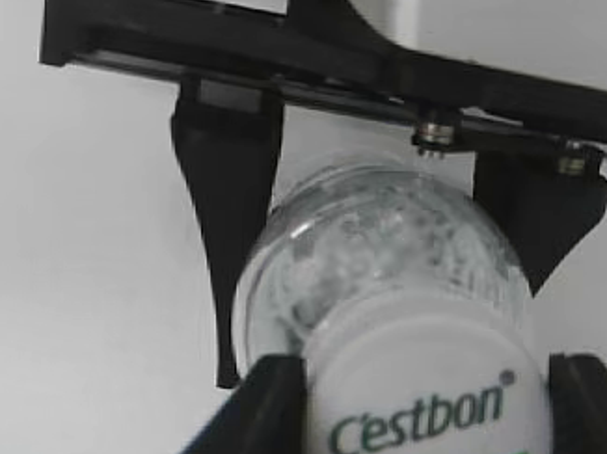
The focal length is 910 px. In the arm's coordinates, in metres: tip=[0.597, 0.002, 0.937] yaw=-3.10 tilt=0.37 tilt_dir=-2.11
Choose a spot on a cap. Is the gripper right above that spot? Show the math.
Cap: at (429, 447)
Where the gripper would land: (430, 427)
Offset right in the image ≈ -0.003 m
Offset up in the image ≈ 0.002 m
Image right, in the arm's axes = (cos(yaw), sin(yaw)) = (cos(-3.10), sin(-3.10)) = (-0.999, -0.042)
Image up, in the arm's axes = (-sin(yaw), cos(yaw)) = (0.042, -0.999)
Move = offset right · image right + offset up · image up = -0.003 · (-0.999, -0.042) + 0.002 · (0.042, -0.999) = (0.003, -0.002) m
New position = tip + move = (0.597, 0.002) + (0.003, -0.002) = (0.600, 0.000) m
Length of the move = √(0.003² + (-0.002)²) = 0.004 m
Lined up (within 0.02 m)? 0.004 < 0.02, so yes
